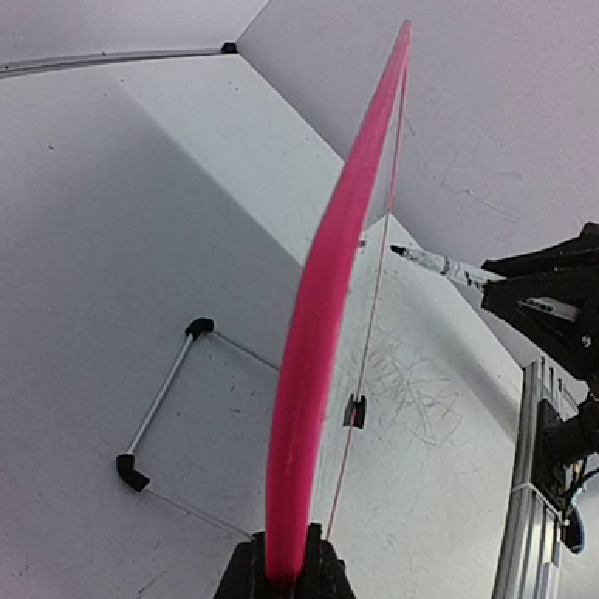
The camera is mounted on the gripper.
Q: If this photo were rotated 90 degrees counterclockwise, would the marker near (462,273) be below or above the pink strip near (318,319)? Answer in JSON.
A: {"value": "above"}
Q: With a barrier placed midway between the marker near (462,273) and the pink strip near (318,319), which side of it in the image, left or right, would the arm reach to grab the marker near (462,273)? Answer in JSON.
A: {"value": "right"}
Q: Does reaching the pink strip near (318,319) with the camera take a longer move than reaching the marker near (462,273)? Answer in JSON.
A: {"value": "no"}
